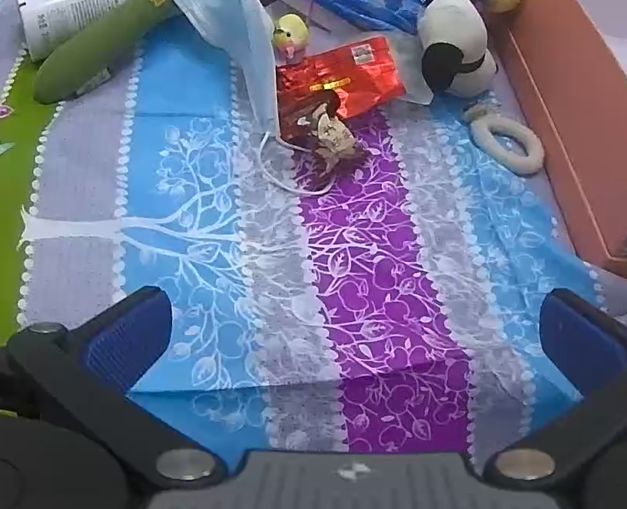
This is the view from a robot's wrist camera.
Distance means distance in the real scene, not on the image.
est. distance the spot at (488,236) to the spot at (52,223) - 28.3 cm
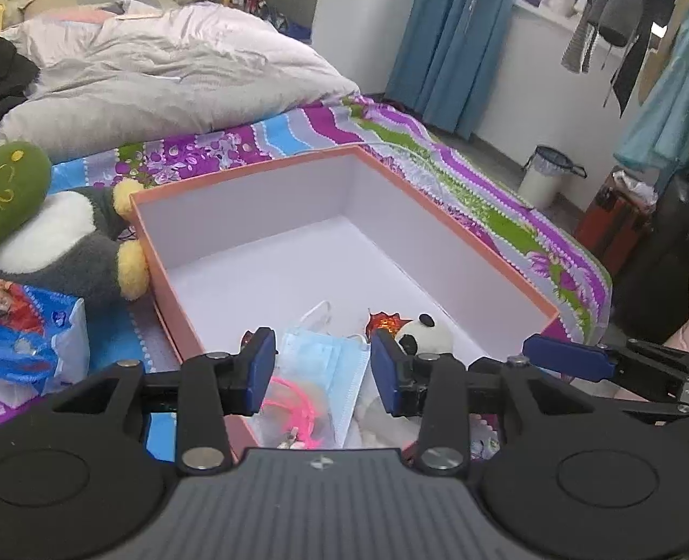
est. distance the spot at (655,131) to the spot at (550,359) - 108.8 cm
